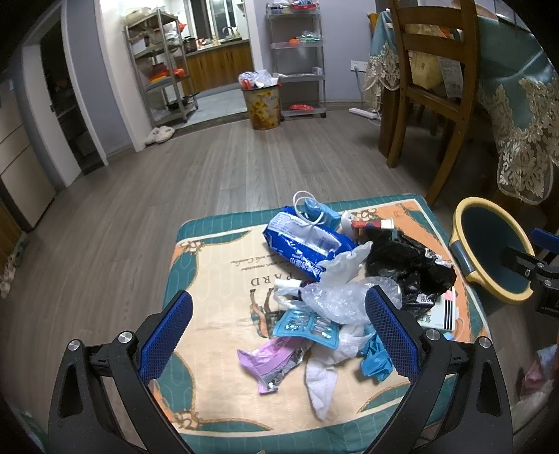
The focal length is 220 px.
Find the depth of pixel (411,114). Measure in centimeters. 138.6
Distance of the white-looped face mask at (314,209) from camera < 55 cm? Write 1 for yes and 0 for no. 1
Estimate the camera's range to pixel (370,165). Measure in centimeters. 89.8
